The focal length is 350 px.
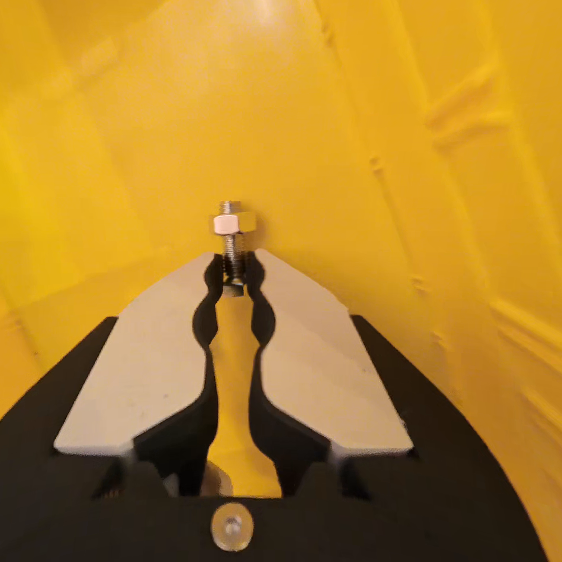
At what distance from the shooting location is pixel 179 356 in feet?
0.258

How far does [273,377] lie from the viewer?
3.01 inches

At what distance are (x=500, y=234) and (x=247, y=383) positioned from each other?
0.382 ft

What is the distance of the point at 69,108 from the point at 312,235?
115mm

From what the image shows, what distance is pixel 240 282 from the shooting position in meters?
0.130

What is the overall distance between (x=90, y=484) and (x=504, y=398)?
105 millimetres

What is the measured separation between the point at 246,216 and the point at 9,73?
0.122 meters

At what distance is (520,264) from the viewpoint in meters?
0.072

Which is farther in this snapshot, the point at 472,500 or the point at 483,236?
the point at 483,236

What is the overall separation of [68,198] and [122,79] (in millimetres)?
56

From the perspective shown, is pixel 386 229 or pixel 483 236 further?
pixel 386 229

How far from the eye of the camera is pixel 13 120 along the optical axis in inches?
5.49

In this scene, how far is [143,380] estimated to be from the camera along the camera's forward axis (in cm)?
7.2

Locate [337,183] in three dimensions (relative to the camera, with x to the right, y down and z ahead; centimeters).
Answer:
(1.9, -3.6, 13.4)

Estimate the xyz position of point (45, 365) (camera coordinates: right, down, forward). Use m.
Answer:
(-0.125, 0.045, 0.168)

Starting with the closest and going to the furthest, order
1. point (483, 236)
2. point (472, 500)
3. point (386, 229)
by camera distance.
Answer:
point (472, 500) < point (483, 236) < point (386, 229)

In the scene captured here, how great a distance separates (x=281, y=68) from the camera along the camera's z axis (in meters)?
0.126

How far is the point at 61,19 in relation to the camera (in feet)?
0.421

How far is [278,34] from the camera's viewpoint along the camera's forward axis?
12.4 centimetres

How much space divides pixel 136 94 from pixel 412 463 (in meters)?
0.150

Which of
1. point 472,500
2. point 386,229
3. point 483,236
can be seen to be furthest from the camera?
point 386,229

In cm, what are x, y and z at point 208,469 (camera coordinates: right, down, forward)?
(-2.4, 6.0, 10.8)
